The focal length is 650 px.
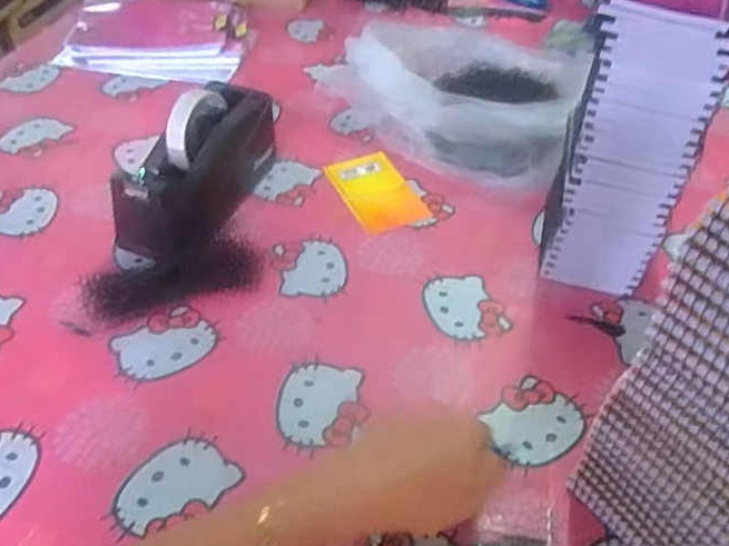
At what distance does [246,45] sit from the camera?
996 mm

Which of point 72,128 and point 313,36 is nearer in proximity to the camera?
point 72,128

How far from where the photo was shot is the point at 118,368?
56.2 cm

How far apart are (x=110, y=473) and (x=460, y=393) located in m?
0.276

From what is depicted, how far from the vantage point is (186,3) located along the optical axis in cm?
113.5

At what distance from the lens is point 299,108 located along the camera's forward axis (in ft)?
2.819

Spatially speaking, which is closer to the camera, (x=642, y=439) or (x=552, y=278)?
(x=642, y=439)

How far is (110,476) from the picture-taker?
0.496m

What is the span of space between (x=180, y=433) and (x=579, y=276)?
389 millimetres

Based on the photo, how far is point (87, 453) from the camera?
0.511 m

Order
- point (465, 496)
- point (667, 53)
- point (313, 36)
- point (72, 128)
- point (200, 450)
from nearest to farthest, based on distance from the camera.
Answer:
point (465, 496)
point (667, 53)
point (200, 450)
point (72, 128)
point (313, 36)

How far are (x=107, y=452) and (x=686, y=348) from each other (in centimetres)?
41.4

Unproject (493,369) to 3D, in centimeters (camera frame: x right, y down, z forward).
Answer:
(11.3, 8.4, 56.6)

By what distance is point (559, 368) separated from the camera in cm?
57.1

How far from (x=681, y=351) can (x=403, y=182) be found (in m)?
0.449

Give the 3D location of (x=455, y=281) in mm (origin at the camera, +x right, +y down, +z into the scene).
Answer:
(91, 9, 641)

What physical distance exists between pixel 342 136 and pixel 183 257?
290mm

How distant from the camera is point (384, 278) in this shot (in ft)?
2.115

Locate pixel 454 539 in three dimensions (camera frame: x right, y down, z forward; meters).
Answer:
(0.064, 0.187, 0.464)

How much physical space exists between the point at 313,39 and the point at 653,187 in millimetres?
671

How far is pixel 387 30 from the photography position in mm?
860

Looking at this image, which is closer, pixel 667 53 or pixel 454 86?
pixel 667 53

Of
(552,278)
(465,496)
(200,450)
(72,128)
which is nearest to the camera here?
(465,496)
